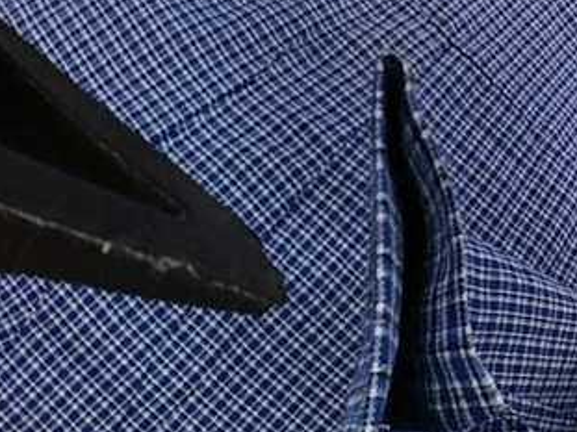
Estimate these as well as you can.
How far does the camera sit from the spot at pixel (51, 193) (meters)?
about 0.065 m
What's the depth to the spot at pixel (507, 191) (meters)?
about 0.290 m
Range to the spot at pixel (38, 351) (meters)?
about 0.228 m
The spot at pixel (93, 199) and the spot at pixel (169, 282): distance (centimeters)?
about 1.3 cm
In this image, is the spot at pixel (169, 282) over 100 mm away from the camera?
no
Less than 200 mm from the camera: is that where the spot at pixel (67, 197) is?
yes
